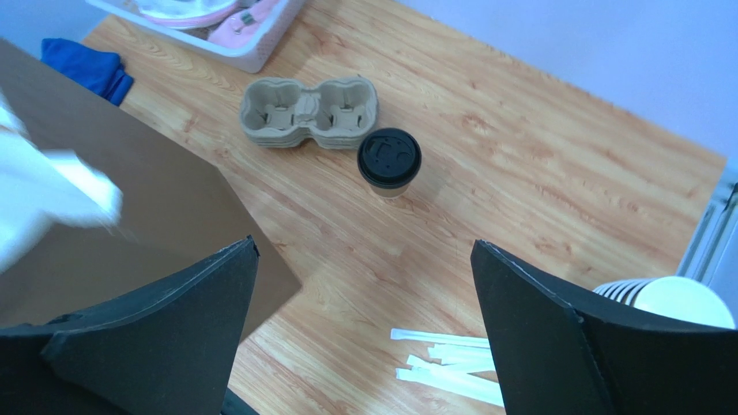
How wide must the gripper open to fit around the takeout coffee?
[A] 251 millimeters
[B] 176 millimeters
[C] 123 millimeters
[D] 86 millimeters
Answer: D
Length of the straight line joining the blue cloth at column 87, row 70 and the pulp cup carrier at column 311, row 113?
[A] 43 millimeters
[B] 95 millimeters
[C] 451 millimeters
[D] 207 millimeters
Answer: C
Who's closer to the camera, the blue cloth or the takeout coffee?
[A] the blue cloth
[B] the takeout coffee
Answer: B
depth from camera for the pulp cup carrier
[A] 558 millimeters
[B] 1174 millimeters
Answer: A
